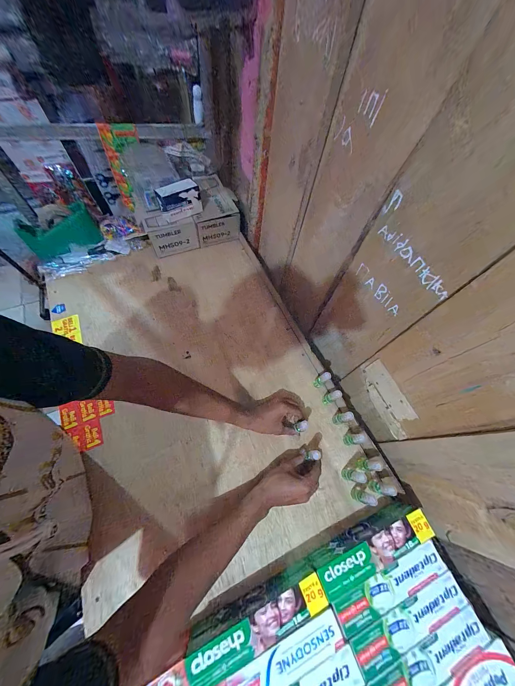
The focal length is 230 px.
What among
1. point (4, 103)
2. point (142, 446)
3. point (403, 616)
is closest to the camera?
point (403, 616)

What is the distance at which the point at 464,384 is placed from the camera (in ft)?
1.109

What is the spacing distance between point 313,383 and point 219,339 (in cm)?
28.1

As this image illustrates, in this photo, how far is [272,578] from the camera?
0.431 meters

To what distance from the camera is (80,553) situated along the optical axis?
16.82 inches

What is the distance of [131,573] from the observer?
428 mm

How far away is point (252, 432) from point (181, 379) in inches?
8.98

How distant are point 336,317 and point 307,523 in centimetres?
47.3

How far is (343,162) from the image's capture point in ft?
1.456

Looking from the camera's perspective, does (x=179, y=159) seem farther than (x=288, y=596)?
Yes

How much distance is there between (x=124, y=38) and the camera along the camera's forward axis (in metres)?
0.641

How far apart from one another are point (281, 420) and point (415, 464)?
0.937 ft

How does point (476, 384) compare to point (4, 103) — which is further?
point (4, 103)

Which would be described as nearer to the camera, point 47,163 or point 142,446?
point 142,446

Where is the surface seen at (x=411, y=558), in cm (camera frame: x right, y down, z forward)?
(27.1, 37.7, 40.5)

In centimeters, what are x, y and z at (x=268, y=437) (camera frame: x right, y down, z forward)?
(2.4, 22.0, 53.8)

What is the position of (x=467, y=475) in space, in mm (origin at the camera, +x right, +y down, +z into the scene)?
(335, 211, 369)

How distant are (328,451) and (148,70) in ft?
4.062

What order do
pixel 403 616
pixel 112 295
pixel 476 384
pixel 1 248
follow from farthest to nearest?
pixel 1 248 → pixel 112 295 → pixel 403 616 → pixel 476 384

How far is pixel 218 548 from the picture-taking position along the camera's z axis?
1.205 feet

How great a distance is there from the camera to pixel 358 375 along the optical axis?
574 millimetres

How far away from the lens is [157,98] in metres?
0.872

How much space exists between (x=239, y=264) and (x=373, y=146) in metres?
0.523
